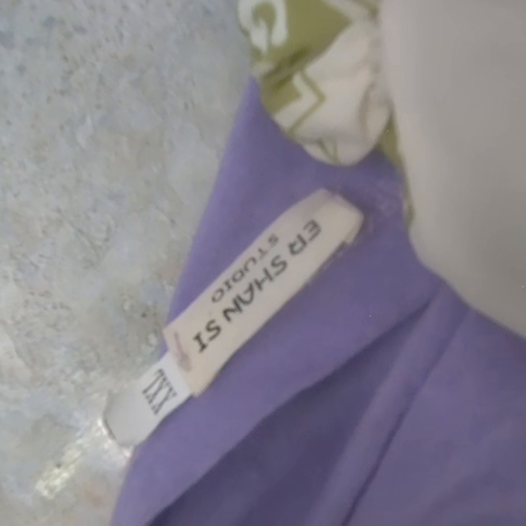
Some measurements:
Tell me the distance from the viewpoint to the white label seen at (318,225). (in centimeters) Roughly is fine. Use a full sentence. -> Looking through the camera, the white label seen at (318,225) is about 8cm away.
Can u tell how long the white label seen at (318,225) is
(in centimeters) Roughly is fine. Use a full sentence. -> The estimated length of the white label seen at (318,225) is 6cm.
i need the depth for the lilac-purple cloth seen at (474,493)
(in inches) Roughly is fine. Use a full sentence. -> The lilac-purple cloth seen at (474,493) lies at roughly 3in from the camera.
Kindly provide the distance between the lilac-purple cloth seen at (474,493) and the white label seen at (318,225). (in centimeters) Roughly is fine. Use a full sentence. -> The segment joining the lilac-purple cloth seen at (474,493) and the white label seen at (318,225) has a length of 5cm.
